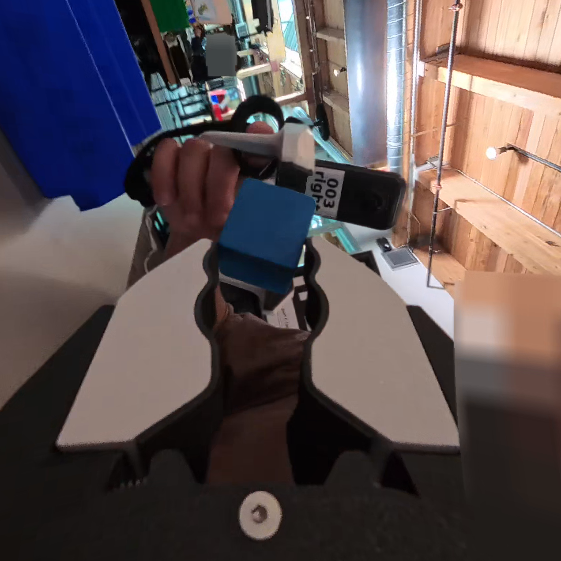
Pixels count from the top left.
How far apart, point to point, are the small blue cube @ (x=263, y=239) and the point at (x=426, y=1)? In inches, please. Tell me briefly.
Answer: Straight line: 185.6 inches.
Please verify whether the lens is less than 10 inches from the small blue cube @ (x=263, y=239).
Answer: Yep.
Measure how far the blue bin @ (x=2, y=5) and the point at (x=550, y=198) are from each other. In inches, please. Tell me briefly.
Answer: Somewhere around 156.7 inches.
